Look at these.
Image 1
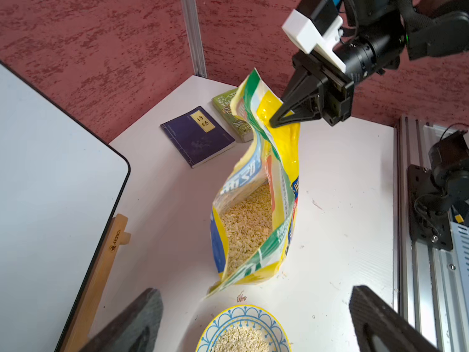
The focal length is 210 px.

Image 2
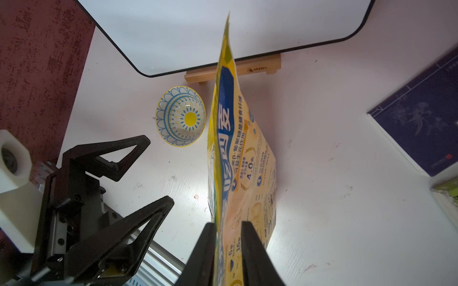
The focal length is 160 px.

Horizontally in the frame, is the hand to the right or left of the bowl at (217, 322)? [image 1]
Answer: right
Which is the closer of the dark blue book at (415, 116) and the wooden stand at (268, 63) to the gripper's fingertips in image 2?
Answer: the wooden stand
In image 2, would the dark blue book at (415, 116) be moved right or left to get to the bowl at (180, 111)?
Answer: left
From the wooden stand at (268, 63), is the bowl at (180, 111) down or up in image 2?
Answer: down
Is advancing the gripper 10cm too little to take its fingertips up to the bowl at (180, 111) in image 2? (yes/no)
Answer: yes
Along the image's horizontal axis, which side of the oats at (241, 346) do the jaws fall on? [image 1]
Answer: right
